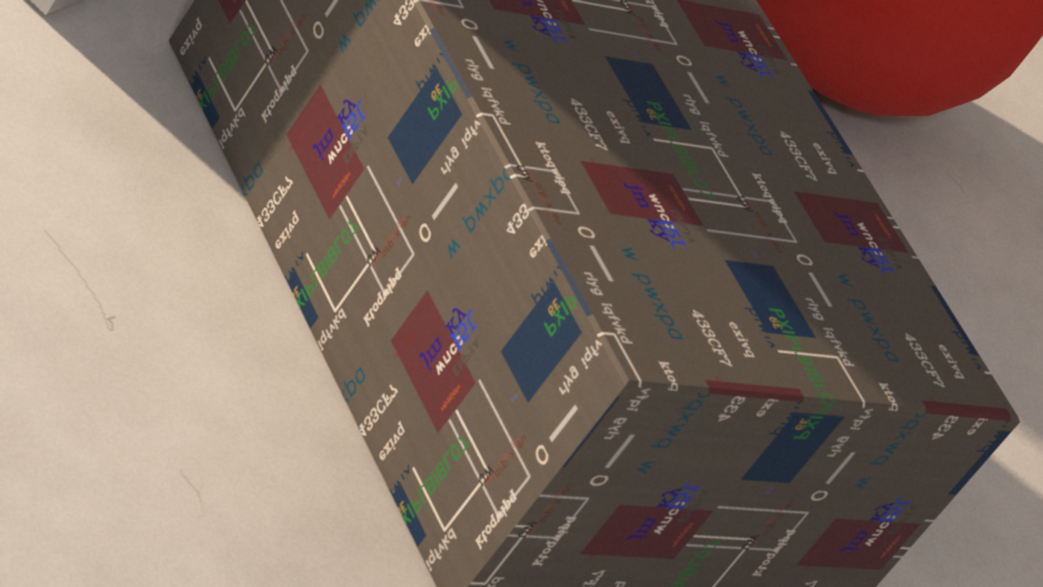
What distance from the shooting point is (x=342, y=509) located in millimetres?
695

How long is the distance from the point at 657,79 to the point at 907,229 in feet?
0.56

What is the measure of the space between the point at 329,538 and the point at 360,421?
0.117 feet

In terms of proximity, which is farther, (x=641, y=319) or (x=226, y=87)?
(x=226, y=87)

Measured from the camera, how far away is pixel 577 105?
2.353ft

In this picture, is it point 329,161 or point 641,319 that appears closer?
point 641,319

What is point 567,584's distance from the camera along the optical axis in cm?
69.9

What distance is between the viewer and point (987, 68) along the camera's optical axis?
892mm

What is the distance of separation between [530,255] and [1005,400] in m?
0.11

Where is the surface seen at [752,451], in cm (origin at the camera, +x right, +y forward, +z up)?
(4.4, 69.0, -3.0)

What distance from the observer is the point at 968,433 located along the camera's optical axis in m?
0.72

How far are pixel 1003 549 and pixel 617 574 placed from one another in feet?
0.46

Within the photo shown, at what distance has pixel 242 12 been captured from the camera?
2.486 feet

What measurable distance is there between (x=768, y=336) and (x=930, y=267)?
202 millimetres

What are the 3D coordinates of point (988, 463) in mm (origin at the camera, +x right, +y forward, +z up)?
(107, 836, -39)

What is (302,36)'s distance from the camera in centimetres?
74.1

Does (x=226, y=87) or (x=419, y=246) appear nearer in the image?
(x=419, y=246)

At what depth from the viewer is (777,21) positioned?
89.3 cm

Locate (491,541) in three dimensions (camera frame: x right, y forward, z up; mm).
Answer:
(-6, 681, -46)

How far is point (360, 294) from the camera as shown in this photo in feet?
2.36

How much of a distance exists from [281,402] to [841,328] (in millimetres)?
110
